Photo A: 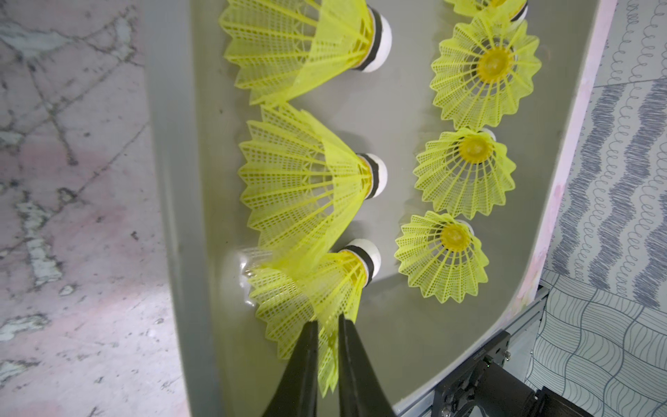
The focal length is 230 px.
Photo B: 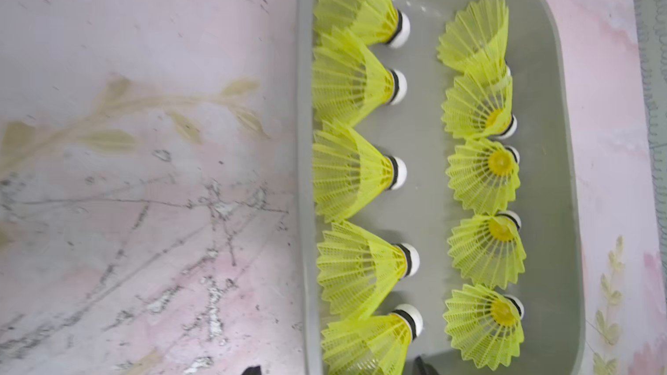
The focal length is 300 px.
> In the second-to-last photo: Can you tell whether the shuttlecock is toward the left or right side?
right
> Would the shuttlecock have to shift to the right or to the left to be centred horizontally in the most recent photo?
left
